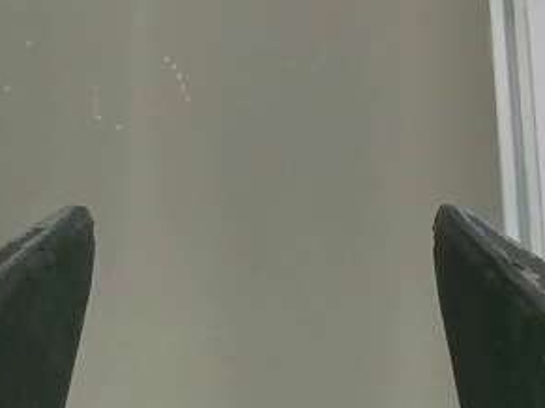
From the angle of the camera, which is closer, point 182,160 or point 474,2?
point 182,160

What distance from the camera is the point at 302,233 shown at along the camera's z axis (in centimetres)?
43.0

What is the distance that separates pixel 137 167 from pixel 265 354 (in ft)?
0.412

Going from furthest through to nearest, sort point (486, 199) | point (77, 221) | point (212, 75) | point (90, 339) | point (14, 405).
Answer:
1. point (486, 199)
2. point (212, 75)
3. point (90, 339)
4. point (77, 221)
5. point (14, 405)

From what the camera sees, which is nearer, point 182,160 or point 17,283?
point 17,283

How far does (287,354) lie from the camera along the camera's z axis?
1.383 feet

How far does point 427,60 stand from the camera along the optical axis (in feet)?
1.513

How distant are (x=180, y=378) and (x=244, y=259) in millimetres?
72

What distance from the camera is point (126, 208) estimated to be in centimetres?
40.5

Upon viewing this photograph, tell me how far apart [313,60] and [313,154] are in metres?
0.058

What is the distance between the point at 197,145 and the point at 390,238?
0.420 ft

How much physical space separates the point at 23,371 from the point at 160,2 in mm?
342

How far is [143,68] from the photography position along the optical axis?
1.358 ft

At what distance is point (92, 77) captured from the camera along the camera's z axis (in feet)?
1.334

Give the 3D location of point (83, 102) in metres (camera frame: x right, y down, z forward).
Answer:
(-0.105, -0.057, 0.404)

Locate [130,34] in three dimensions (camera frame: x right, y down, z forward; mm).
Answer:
(-82, -97, 414)

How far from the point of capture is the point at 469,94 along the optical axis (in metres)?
0.467

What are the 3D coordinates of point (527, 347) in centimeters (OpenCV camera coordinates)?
(3.3, 1.9, 9.8)

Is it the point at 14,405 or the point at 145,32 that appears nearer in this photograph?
the point at 14,405

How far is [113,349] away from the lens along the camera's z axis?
0.398m

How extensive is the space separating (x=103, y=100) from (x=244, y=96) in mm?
81

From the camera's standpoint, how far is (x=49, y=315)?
4.77 inches

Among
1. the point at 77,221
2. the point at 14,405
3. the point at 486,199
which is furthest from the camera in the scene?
the point at 486,199
